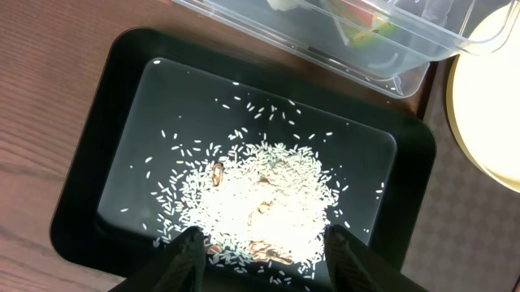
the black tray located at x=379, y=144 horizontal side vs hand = Right.
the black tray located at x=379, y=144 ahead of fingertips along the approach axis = 15.6 centimeters.
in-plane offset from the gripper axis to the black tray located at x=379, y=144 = Right: 11.3 centimeters and down: 3.7 centimeters.
